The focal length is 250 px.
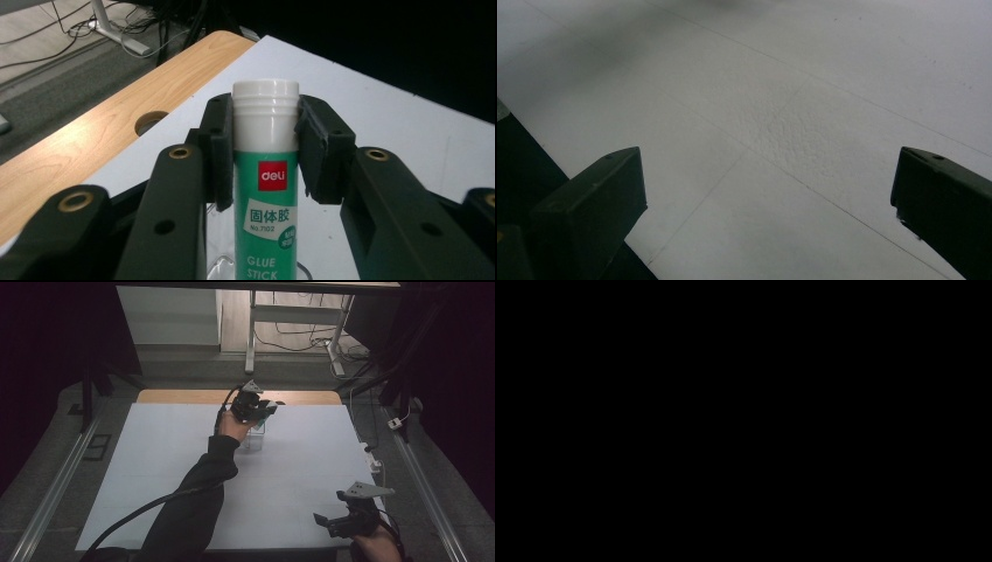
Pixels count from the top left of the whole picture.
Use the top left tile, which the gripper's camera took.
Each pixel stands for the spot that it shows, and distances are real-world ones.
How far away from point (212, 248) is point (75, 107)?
1.218 metres

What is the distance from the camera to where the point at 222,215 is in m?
0.230

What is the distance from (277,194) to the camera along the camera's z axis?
3.74 inches

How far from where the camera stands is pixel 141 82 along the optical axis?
36.2 cm

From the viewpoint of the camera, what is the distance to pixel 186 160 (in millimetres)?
74

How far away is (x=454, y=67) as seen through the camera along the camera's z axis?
1.314 feet

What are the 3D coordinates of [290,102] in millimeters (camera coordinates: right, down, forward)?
(17, -15, 100)

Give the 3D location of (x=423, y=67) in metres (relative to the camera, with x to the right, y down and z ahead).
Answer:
(0.300, -0.123, 0.430)

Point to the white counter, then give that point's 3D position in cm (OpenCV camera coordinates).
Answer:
(396, 123), at (19.2, -2.2, 32.6)

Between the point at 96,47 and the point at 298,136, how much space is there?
5.568 ft

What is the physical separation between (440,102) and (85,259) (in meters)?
0.534

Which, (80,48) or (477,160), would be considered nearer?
(477,160)

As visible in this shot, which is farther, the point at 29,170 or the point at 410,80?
the point at 410,80

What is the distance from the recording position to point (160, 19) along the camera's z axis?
5.266 feet

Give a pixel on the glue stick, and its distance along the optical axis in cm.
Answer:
(268, 192), 9.5 cm

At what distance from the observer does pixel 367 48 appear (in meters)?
0.493

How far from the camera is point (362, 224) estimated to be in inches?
2.87

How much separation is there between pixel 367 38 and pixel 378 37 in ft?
0.075

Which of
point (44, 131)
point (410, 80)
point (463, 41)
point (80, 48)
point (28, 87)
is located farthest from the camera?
point (80, 48)
